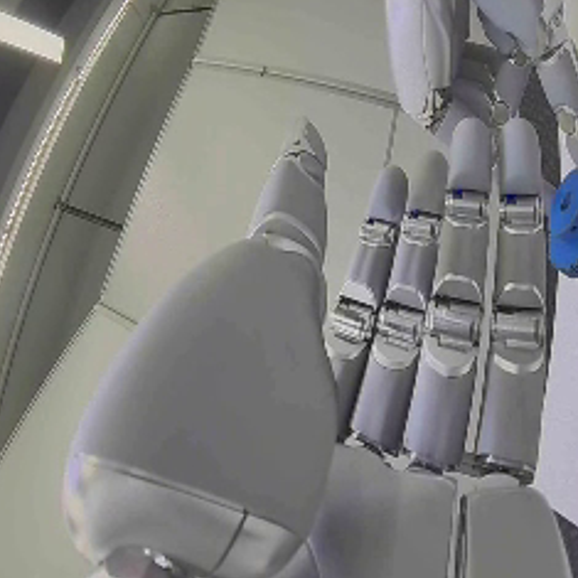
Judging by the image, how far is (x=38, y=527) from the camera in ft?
2.441

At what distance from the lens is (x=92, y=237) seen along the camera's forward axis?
1411 mm

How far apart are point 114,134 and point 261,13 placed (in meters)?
0.901

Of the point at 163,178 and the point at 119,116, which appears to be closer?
the point at 163,178

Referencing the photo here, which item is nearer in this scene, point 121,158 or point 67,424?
point 67,424

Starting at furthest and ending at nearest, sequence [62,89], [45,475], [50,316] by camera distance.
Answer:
1. [50,316]
2. [62,89]
3. [45,475]

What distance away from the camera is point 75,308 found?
4.571ft

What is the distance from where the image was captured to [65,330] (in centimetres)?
139.4

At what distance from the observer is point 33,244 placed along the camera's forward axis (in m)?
1.395

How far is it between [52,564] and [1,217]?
111.0cm

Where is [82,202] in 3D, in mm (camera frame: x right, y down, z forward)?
(-1031, -325, 1446)

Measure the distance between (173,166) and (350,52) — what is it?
0.664 meters

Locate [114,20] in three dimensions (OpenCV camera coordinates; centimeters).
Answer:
(-89.7, -108.1, 133.3)

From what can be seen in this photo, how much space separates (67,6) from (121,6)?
38.2 cm

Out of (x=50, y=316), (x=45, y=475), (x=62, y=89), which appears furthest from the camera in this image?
(x=50, y=316)

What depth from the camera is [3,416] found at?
1.410 meters

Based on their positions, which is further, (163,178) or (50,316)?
(50,316)

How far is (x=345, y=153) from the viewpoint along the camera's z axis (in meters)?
0.930

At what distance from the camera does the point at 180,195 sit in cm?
102.8

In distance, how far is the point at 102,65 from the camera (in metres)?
1.384

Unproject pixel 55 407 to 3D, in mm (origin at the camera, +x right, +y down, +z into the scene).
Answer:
(-730, 315, 882)

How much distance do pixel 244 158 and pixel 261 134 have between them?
84 millimetres

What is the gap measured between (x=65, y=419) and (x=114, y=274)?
1.381 feet
